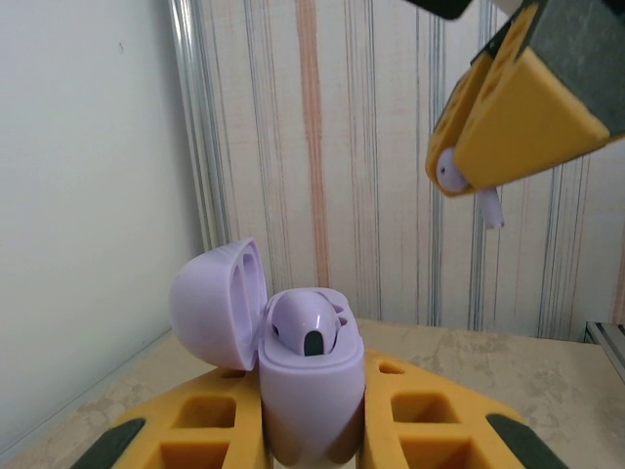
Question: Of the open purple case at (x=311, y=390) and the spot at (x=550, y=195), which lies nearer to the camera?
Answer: The open purple case at (x=311, y=390).

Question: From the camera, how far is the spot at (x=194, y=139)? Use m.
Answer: ~0.797 m.

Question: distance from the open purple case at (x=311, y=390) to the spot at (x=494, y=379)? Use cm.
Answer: ~55.7 cm.

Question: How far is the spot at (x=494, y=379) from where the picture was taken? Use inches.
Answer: ~20.6 in.

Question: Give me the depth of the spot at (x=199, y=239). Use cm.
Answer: ~92.7 cm.

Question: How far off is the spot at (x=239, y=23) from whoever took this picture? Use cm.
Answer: ~72.6 cm.

